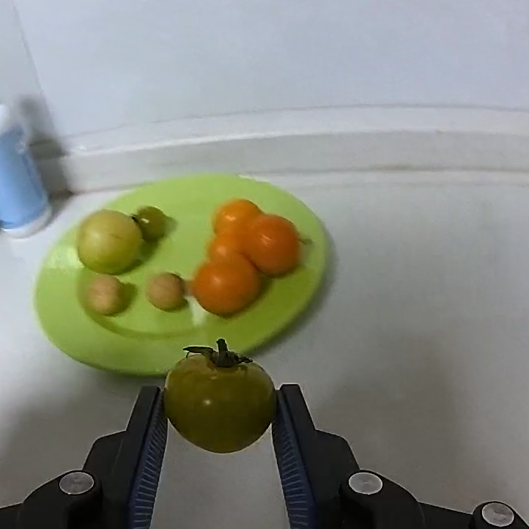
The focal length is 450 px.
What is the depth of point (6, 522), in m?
0.070
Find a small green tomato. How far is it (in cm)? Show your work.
Location: (220, 402)
Edge pixels: (174, 367), (264, 433)
Size in the image = sqrt((264 - 174)^2 + (433 - 367)^2) = 112 px
Real size ≈ 2.9 cm
Distance from the camera = focal length * real size / size in the image = 450 * 2.9 / 112 = 11.7 cm
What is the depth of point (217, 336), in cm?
28.0
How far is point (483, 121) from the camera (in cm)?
37.4
